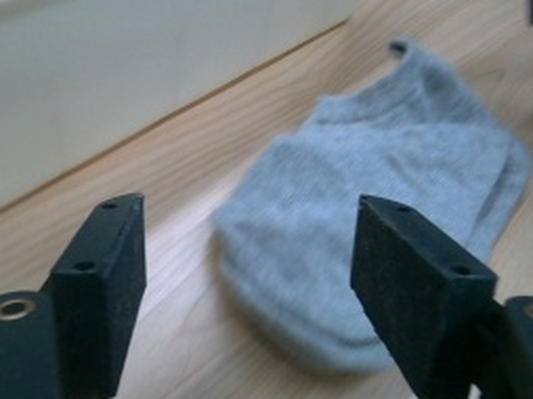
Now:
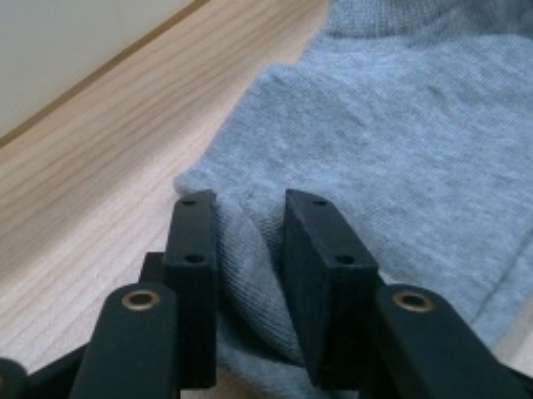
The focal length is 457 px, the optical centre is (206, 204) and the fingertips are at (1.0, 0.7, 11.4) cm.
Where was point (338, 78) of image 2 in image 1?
[327, 147]
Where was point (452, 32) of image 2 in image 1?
[399, 121]
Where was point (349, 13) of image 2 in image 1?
[330, 108]
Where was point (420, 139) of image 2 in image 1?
[385, 192]
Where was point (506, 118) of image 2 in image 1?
[440, 179]
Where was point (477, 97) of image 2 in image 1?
[420, 164]
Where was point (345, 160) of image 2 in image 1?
[334, 203]
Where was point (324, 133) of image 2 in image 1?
[319, 183]
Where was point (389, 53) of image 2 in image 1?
[359, 132]
